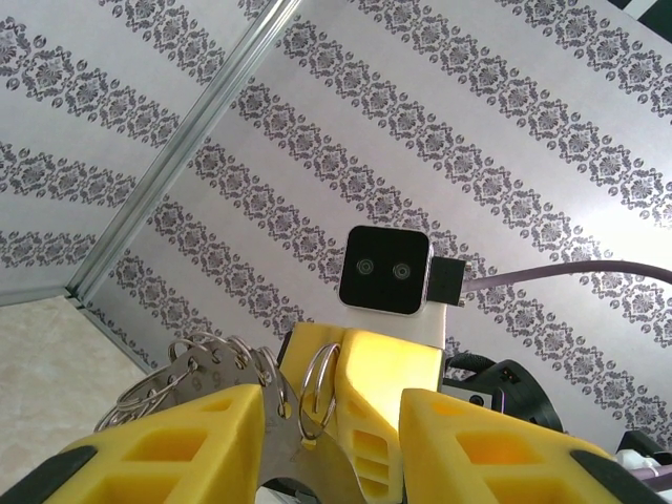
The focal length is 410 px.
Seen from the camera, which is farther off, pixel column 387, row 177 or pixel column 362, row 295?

pixel column 387, row 177

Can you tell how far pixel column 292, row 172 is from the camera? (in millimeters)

736

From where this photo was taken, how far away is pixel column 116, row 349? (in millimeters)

698

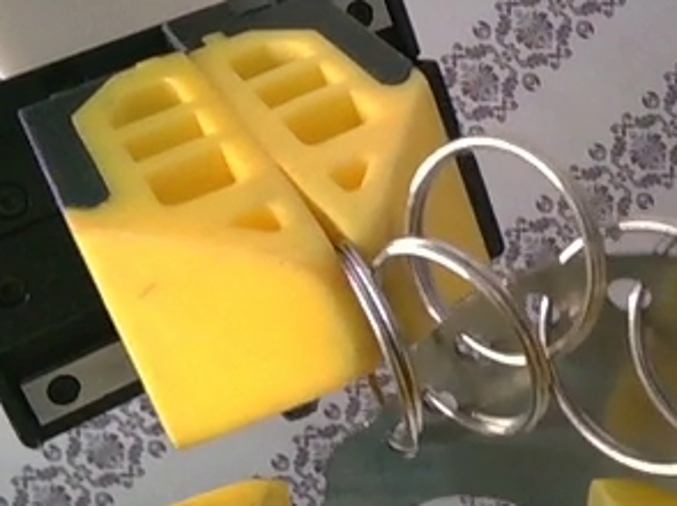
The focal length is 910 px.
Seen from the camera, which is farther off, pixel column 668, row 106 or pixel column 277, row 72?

pixel column 668, row 106

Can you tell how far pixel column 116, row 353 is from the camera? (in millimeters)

178

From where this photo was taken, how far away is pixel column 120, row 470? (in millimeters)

761

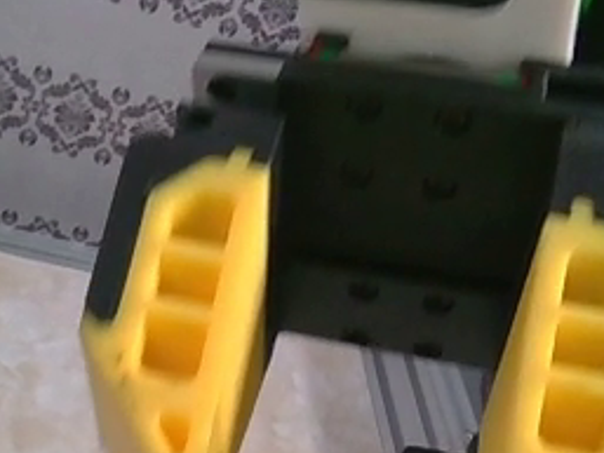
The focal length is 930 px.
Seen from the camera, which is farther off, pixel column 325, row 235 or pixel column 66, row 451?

pixel column 66, row 451

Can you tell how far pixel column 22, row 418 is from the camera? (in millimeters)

553

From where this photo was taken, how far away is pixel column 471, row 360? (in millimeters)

206

